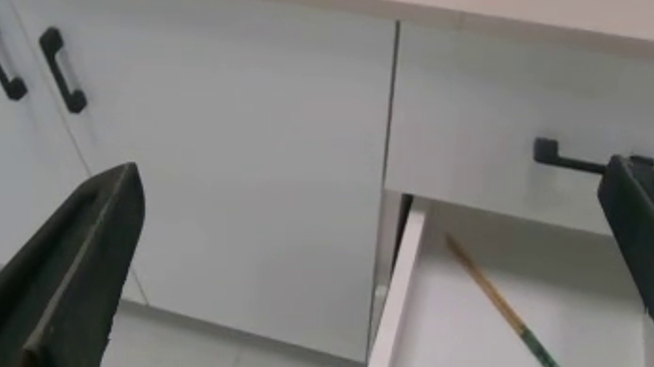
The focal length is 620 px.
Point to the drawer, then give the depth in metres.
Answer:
(387,335), 0.592 metres

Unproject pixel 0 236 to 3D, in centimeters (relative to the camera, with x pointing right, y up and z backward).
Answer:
(-53.2, -8.6, -99.5)

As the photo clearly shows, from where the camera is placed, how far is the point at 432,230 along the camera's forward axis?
846 millimetres

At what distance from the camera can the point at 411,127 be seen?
592 millimetres

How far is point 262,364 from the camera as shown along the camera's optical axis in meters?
1.10

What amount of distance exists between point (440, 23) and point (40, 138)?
532 millimetres

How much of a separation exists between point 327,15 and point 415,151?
167 mm

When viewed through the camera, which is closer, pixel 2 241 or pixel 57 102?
pixel 57 102

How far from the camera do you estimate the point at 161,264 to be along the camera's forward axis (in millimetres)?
925

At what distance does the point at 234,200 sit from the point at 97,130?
0.18m

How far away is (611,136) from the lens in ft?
1.76

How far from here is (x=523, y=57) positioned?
0.50m

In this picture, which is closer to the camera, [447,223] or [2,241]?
[447,223]

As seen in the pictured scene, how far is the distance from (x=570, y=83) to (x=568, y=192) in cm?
13.3

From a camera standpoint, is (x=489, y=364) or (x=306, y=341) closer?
(x=489, y=364)

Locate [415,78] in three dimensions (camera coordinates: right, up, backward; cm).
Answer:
(7.7, 9.3, -54.9)

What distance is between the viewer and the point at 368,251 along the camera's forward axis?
76.3 centimetres

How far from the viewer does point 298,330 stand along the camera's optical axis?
96.4 centimetres
